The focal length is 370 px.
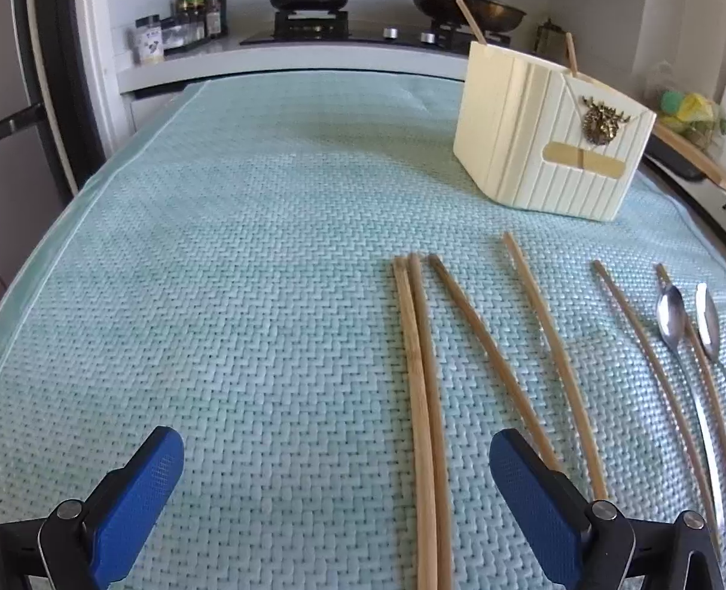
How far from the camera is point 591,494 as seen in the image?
0.409 feet

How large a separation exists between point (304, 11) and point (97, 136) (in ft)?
1.932

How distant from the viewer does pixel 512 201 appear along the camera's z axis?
0.288 meters

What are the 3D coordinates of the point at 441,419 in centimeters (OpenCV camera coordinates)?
(3.4, 5.3, 15.0)

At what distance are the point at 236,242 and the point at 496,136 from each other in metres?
0.217

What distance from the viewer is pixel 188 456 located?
0.418 feet

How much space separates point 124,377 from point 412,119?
17.15 inches

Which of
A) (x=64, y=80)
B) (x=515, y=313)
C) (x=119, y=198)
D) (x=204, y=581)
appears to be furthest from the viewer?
(x=64, y=80)

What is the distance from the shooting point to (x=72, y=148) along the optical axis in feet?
1.818

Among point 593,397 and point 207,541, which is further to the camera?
point 593,397

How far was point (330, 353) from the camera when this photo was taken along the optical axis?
0.173 metres

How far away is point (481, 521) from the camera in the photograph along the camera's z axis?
119 mm

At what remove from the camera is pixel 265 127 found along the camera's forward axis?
1.262ft

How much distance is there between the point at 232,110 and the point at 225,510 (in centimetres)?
47.9

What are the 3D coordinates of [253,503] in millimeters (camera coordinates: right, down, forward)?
(-40, 78, 118)

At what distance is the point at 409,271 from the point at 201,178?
202 millimetres

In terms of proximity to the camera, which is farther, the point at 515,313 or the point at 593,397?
the point at 515,313

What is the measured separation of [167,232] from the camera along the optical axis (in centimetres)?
23.4

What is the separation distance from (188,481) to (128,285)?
13.5cm

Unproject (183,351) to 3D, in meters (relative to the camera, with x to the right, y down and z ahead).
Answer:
(-0.088, 0.027, 0.165)

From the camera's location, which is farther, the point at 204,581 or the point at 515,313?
the point at 515,313

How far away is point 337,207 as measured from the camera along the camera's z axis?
10.44 inches

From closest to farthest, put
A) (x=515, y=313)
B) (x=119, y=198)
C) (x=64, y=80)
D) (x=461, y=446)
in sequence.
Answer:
(x=461, y=446) → (x=515, y=313) → (x=119, y=198) → (x=64, y=80)
